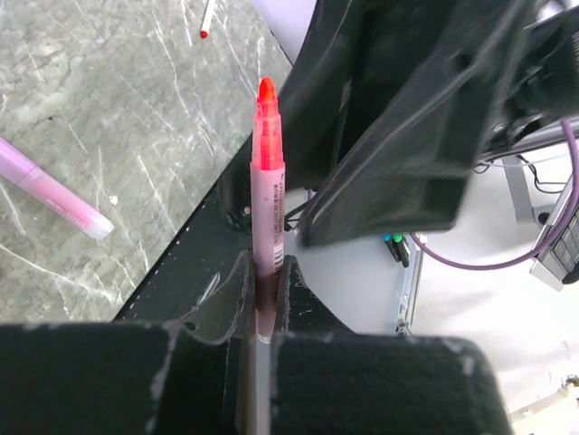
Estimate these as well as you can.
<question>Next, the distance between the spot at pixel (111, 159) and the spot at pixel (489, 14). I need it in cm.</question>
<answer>34.2</answer>
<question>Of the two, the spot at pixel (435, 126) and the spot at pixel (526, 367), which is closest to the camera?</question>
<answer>spot at pixel (435, 126)</answer>
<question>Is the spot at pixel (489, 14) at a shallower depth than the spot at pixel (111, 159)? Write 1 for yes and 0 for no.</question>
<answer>1</answer>
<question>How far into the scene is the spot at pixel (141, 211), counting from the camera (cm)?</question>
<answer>36.8</answer>
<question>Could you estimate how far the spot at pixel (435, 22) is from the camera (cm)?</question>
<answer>13.7</answer>
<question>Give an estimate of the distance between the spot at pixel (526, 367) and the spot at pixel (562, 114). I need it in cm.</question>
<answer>148.1</answer>
